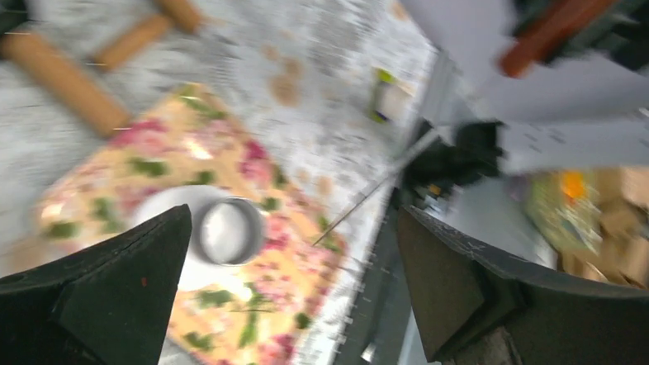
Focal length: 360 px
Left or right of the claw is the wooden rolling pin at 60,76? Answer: Left
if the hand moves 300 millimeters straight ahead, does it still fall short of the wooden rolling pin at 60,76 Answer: No
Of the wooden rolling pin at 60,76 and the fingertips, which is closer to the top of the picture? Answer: The wooden rolling pin at 60,76
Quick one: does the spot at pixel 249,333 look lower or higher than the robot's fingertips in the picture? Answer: Lower
